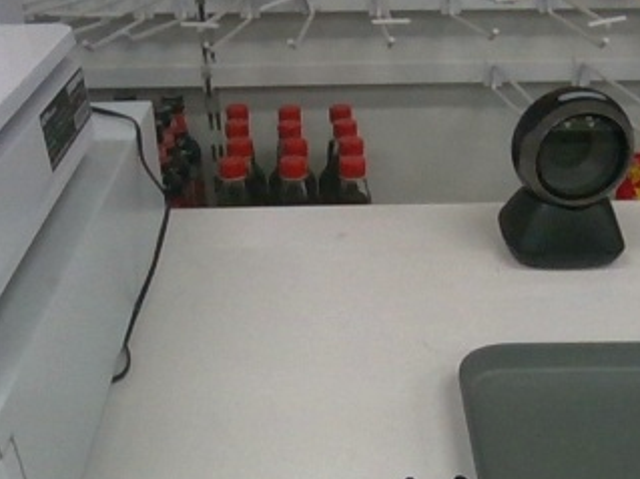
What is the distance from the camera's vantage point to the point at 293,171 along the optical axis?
940mm

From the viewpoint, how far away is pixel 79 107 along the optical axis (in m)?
0.53

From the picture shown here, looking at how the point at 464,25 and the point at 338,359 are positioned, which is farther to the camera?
the point at 464,25

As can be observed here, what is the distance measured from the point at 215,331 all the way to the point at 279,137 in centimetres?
52.5

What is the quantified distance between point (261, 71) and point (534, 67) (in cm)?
38.2

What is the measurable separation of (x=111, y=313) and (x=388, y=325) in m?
0.19

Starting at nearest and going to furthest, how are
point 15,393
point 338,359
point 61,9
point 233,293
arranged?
point 15,393
point 338,359
point 233,293
point 61,9

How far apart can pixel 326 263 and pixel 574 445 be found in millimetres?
275

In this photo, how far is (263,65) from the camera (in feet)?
3.77

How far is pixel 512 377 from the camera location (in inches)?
19.87

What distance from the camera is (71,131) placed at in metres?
0.50

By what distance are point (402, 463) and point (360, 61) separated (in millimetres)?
798

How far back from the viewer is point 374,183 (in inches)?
48.55

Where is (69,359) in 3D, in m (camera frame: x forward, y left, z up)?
(0.416, 0.128, -0.062)

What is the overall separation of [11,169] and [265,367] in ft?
0.69

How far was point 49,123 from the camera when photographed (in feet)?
1.51

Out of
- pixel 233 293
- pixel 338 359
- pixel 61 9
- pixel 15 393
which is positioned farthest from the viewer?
pixel 61 9

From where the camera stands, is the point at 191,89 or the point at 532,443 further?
the point at 191,89

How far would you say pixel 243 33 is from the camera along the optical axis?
113.3cm

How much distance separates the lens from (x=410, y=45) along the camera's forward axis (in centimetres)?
114.4

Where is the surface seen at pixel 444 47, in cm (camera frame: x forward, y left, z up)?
(114.4, -17.2, 26.5)

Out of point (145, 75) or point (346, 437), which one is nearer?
point (346, 437)

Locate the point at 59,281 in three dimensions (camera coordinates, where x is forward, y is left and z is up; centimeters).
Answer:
(41.7, 13.2, -2.2)
